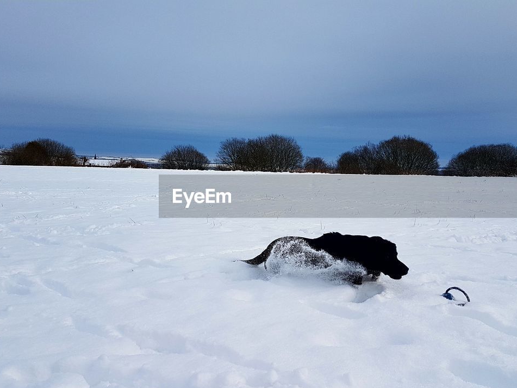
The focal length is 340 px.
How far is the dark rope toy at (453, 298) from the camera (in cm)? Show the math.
Edges: (446, 289), (469, 302)
Physical size ≈ 25.6 cm
Size in pixels = √((469 − 446)² + (302 − 289)²) = 26 px
Depth = focal length × physical size ÷ size in pixels = 340 × 25.6 ÷ 26 = 334.8 cm
